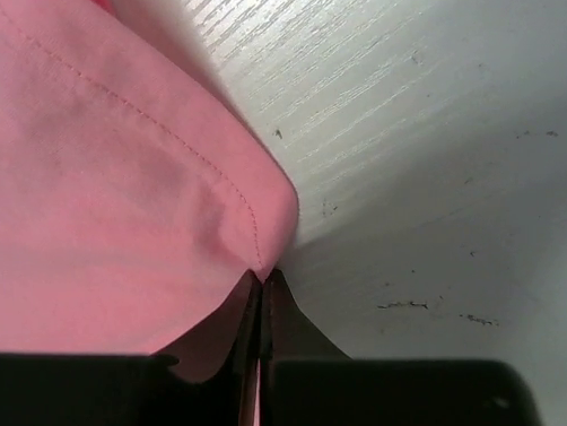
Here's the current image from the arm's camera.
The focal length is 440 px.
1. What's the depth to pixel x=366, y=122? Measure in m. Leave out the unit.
0.117
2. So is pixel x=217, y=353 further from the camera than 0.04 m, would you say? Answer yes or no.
Yes
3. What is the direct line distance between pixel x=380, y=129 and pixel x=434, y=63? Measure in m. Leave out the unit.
0.020
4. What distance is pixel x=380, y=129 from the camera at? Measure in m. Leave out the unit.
0.116
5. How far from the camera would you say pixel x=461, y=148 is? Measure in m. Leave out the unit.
0.113
